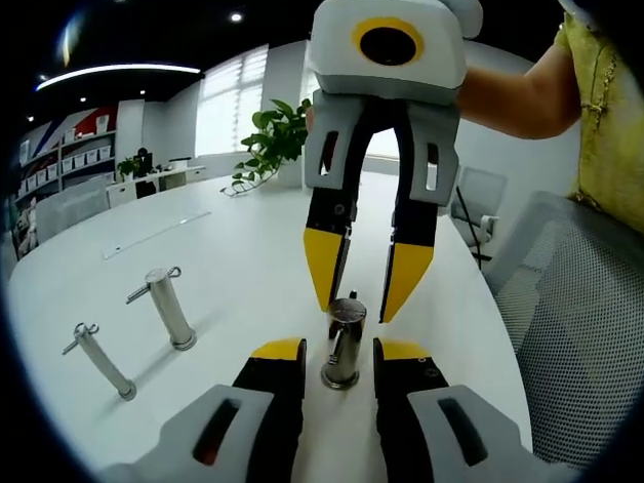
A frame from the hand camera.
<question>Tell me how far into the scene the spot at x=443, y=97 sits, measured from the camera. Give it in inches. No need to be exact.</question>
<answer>Estimated at 3 inches.</answer>
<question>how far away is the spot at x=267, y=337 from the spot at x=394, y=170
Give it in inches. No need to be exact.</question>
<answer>It comes to 90 inches.</answer>
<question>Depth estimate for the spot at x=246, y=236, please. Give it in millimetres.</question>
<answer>About 350 millimetres from the camera.</answer>
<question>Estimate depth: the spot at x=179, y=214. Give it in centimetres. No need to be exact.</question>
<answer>The camera is 46 centimetres from the spot at x=179, y=214.</answer>
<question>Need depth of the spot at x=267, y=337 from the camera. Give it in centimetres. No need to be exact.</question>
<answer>Approximately 16 centimetres.</answer>
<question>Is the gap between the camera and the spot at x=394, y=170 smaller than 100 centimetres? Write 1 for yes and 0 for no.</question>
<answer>0</answer>
